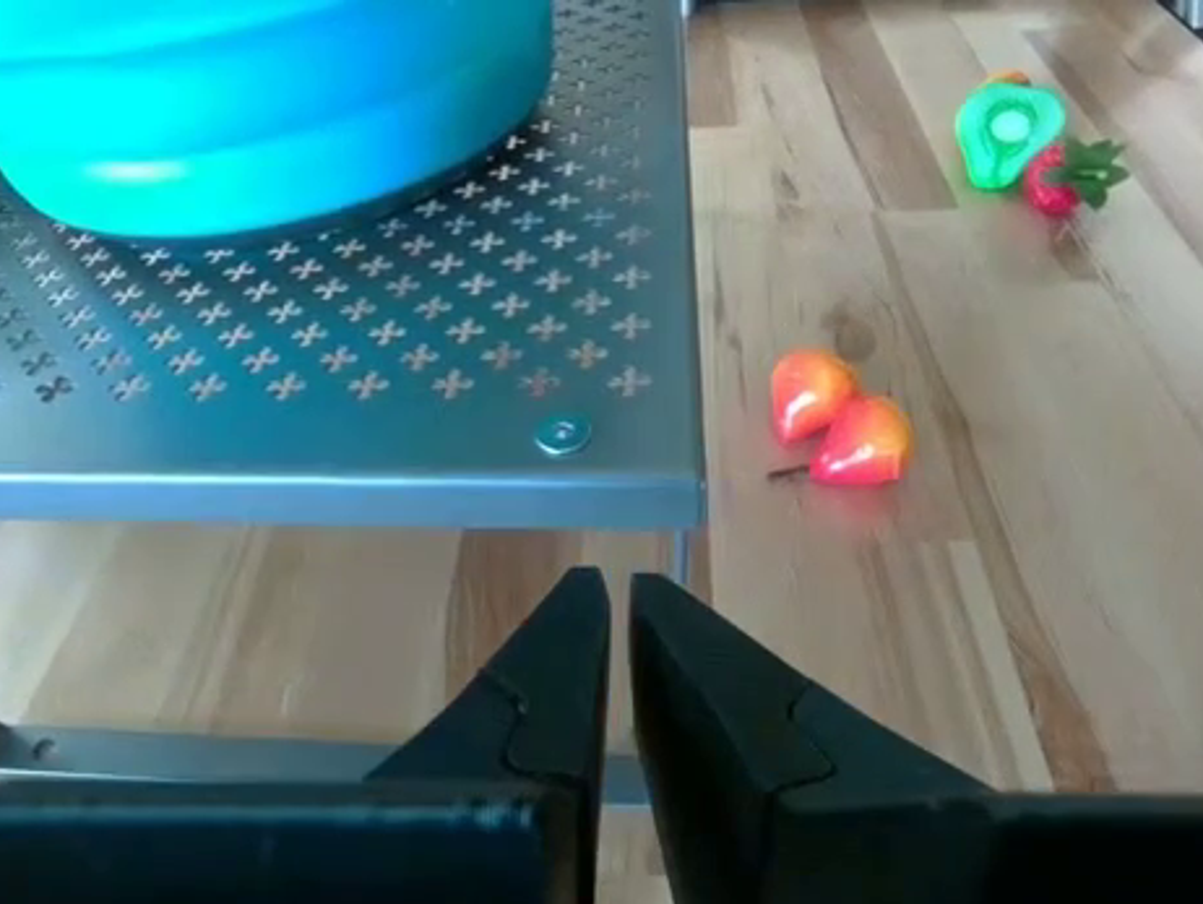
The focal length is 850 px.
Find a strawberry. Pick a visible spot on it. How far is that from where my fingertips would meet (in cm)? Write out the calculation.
Where the fingertips would meet: at (613, 623), depth ≈ 11.0 cm
Strawberry: at (1076, 170), depth ≈ 39.2 cm
Ahead = object depth - fingertip depth = 39.2 - 11.0 = 28.2 cm
Right of the fingertips ≈ 24.4 cm
Down from the fingertips ≈ -16.2 cm
Straight-line distance = sqrt(ahead^2 + right^2 + down^2) = sqrt(28.2^2 + 24.4^2 + (-16.2)^2) = 40.7 cm
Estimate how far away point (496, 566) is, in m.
0.30
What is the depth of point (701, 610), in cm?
9.2
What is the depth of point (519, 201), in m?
0.19
